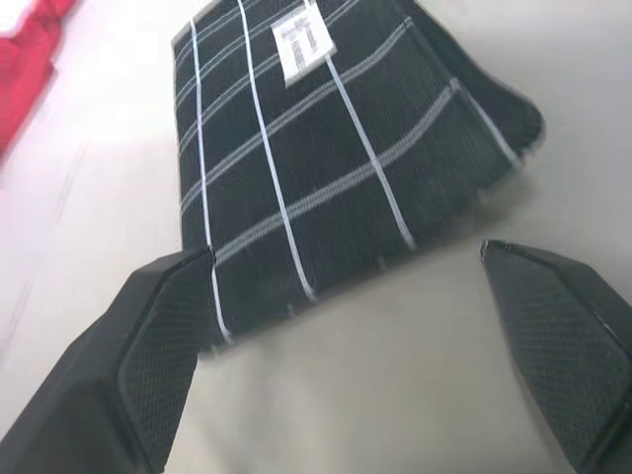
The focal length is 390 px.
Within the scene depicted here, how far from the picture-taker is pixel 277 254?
0.421 ft

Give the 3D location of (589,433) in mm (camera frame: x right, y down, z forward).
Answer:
(44, 32, 62)

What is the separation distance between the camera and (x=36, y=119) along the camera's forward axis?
0.406 meters

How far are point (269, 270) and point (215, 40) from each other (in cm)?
14.6

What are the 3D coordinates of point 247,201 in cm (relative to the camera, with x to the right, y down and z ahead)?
(-2.6, -1.3, 14.3)

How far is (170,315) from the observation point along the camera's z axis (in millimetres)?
71

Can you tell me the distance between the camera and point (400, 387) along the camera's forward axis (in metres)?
0.100

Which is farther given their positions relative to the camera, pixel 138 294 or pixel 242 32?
pixel 242 32

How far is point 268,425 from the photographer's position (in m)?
0.116

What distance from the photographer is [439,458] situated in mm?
88

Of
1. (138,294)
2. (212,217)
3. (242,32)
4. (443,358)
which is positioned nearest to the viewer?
(138,294)

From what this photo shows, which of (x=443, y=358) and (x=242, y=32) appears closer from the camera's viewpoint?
(x=443, y=358)

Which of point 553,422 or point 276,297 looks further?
point 276,297

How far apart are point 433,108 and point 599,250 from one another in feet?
0.183

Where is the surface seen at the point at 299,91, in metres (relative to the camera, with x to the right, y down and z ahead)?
(-0.007, -0.056, 0.148)

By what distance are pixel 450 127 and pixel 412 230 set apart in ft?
0.098

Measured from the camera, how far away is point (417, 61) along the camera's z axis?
120 millimetres

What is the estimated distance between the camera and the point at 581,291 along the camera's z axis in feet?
0.216

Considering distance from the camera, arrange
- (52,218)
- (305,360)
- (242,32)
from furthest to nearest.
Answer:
1. (52,218)
2. (242,32)
3. (305,360)

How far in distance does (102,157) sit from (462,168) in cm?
25.6

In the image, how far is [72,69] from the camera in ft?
1.332

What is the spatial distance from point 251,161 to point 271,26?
7.5 centimetres
